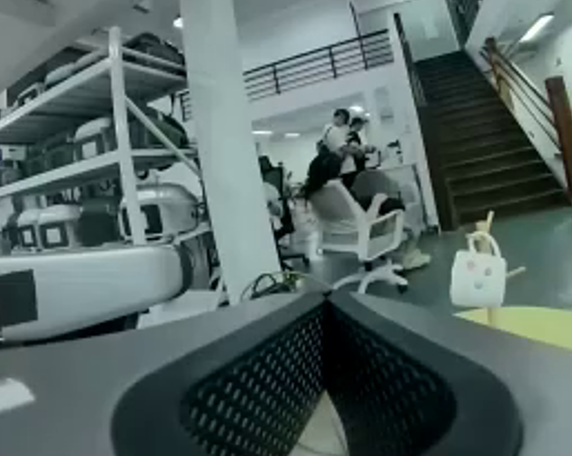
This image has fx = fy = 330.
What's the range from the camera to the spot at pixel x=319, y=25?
7.11 metres
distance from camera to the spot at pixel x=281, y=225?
3.31 metres
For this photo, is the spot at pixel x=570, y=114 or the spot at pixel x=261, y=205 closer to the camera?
the spot at pixel x=261, y=205
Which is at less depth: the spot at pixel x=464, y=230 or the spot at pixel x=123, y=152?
the spot at pixel x=123, y=152
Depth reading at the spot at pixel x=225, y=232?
1.78 metres
